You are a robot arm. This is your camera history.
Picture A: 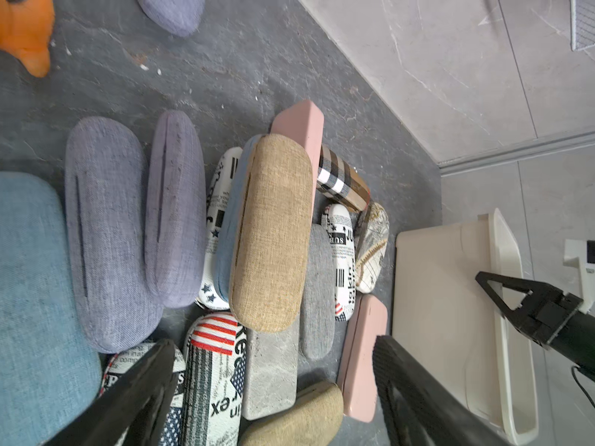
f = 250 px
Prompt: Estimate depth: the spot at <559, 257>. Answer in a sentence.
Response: The depth of the spot at <559, 257> is 664 mm.

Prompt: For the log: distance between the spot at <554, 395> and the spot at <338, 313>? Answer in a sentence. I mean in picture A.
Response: The straight-line distance between the spot at <554, 395> and the spot at <338, 313> is 613 mm.

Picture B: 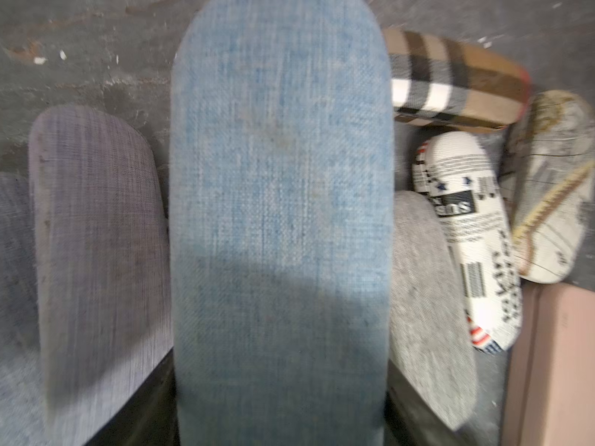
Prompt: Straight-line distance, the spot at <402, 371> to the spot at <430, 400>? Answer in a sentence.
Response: The segment joining the spot at <402, 371> and the spot at <430, 400> has a length of 27 mm.

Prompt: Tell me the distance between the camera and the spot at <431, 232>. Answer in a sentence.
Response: By my estimate, the spot at <431, 232> is 186 mm from the camera.

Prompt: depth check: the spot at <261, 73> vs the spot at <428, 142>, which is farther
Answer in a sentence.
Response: Depth comparison of the spot at <261, 73> and the spot at <428, 142>: the farther is the spot at <428, 142>.

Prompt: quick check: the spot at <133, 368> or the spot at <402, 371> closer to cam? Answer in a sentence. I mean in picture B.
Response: Comparing the spot at <133, 368> with the spot at <402, 371>, the nearer to the camera is the spot at <133, 368>.

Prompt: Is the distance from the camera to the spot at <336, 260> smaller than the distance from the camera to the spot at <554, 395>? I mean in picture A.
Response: yes

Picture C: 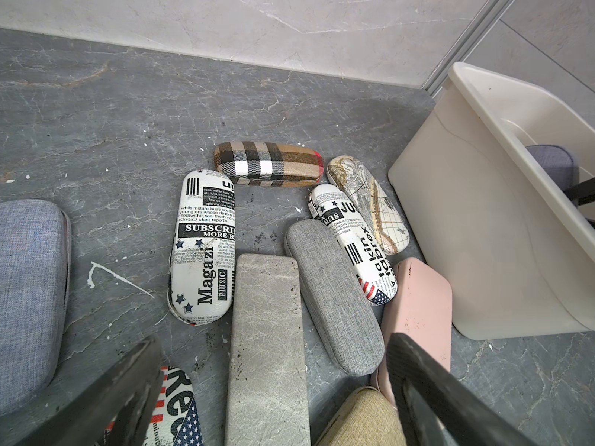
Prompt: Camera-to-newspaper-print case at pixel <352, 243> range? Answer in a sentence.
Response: From where the picture was taken, the newspaper-print case at pixel <352, 243> is about 312 mm away.

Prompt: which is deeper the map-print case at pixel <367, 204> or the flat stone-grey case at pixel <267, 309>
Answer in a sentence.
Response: Ranking the map-print case at pixel <367, 204> and the flat stone-grey case at pixel <267, 309> by depth, the farther comes out as the map-print case.

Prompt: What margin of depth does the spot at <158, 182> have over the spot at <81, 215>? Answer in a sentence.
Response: From the camera, the spot at <158, 182> is more distant than the spot at <81, 215> by 50 mm.

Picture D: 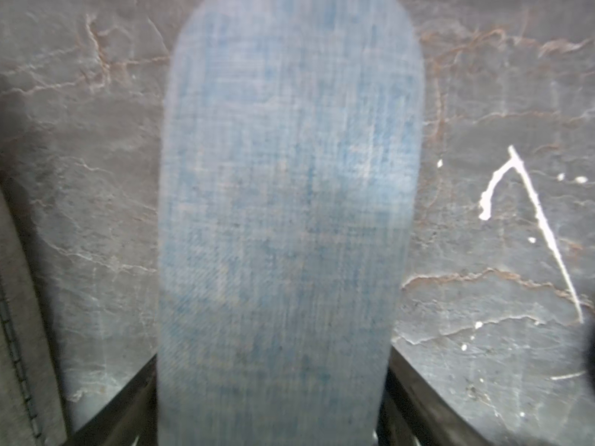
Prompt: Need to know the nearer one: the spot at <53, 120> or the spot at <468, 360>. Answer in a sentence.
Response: In this photo, of the spot at <53, 120> and the spot at <468, 360>, the one closer to the camera is the spot at <53, 120>.

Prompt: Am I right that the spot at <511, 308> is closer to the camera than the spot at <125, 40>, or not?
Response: no

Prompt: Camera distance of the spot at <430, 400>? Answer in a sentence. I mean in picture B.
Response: The camera sees the spot at <430, 400> at a depth of 181 mm.

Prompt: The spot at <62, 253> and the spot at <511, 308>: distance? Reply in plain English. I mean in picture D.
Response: Straight-line distance, the spot at <62, 253> to the spot at <511, 308>: 173 mm.

